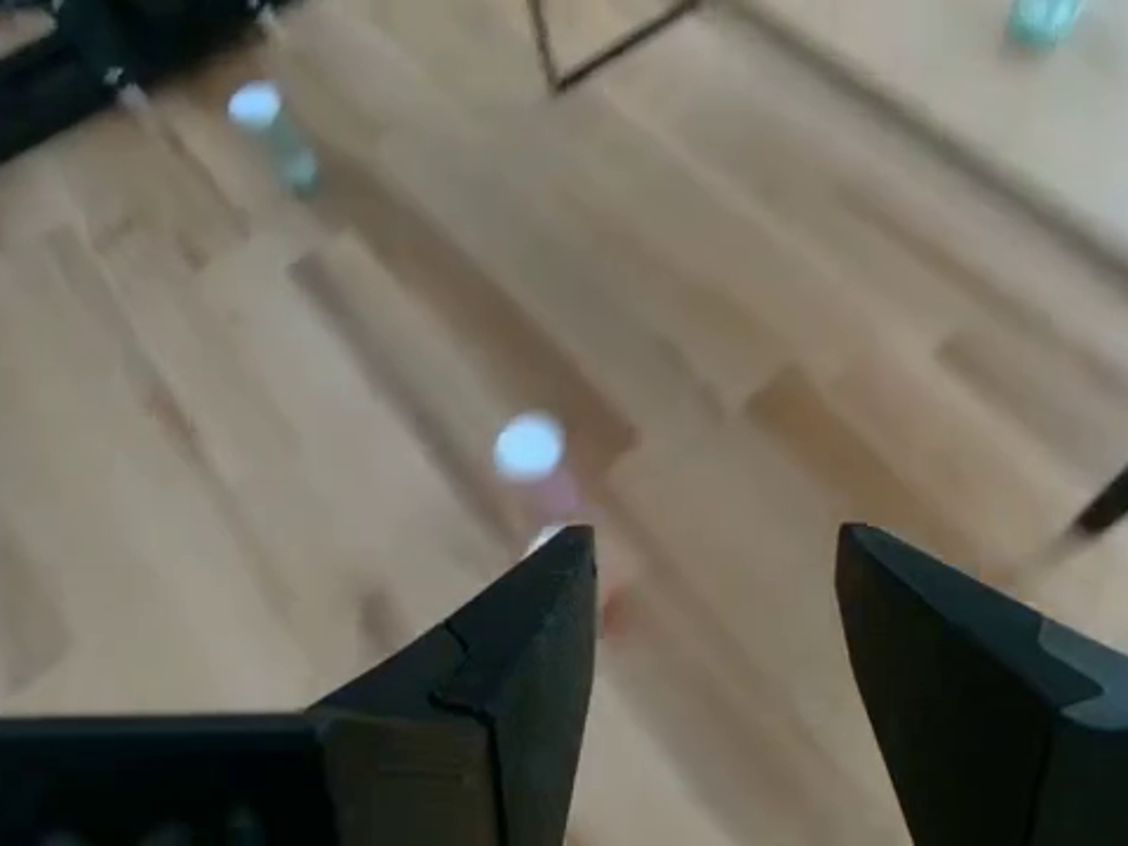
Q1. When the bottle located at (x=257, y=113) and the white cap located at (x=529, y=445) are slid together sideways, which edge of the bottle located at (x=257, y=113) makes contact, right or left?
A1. Right

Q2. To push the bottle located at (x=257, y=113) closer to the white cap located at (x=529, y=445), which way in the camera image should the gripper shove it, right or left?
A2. Right

